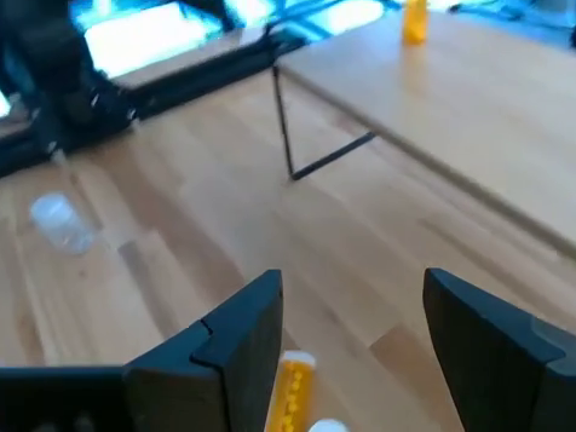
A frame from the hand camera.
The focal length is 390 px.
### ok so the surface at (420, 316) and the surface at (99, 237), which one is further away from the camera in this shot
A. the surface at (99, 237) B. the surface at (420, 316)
A.

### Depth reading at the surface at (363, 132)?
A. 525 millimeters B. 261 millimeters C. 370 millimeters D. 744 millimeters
A.

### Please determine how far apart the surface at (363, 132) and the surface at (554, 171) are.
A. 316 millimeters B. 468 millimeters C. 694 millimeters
A.

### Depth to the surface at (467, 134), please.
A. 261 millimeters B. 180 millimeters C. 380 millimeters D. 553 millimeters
A.

